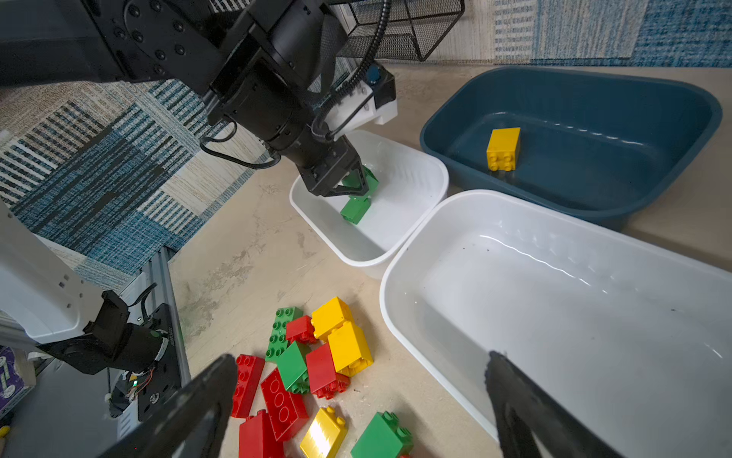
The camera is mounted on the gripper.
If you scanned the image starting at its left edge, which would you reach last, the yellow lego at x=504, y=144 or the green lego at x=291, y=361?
The yellow lego
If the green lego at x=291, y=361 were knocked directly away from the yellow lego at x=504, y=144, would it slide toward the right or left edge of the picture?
Left
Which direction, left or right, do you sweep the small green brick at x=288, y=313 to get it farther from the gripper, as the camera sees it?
Left
